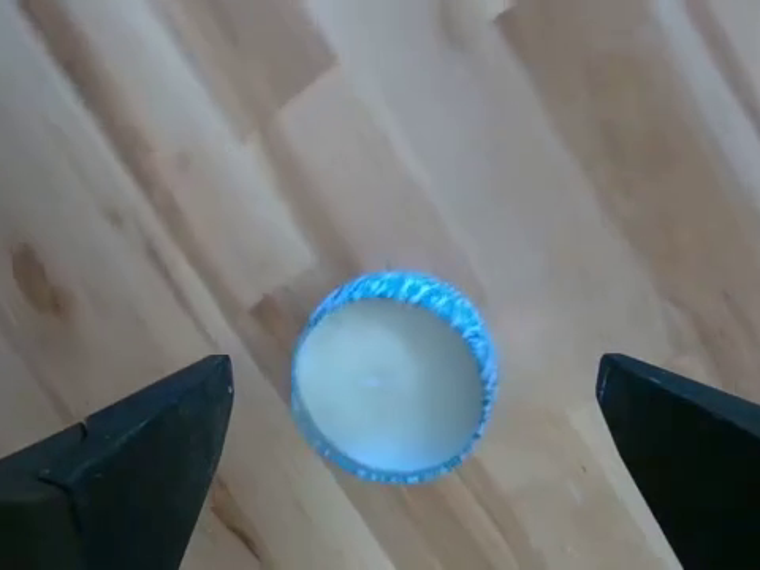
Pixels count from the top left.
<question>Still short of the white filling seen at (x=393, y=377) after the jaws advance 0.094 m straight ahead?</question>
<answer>no</answer>
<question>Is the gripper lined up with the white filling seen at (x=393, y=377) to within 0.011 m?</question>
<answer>no</answer>
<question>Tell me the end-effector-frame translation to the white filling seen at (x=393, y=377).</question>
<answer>left 0.006 m, down 0.026 m and forward 0.041 m</answer>
